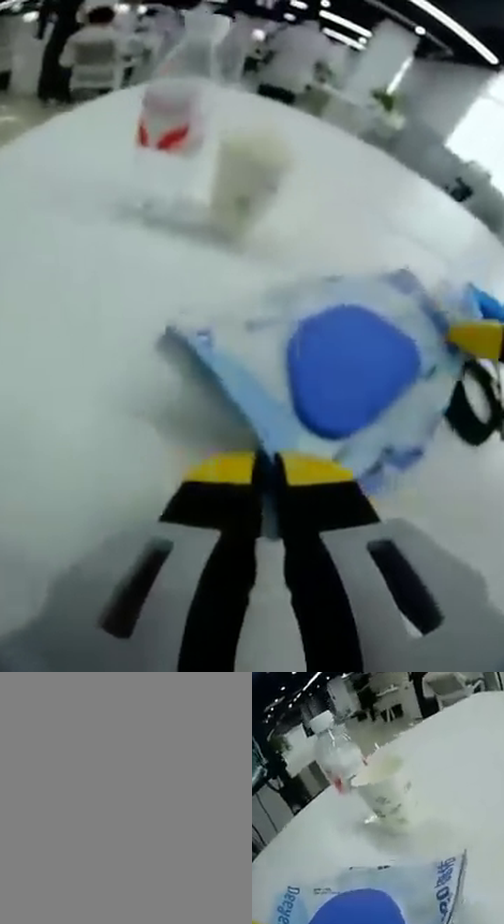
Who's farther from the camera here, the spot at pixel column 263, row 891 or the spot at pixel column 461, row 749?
the spot at pixel column 461, row 749
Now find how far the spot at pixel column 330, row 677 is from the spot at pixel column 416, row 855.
580.4 cm
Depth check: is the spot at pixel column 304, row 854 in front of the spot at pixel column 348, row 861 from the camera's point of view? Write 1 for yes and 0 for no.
0
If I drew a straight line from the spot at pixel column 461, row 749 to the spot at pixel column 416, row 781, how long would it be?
12.2 cm
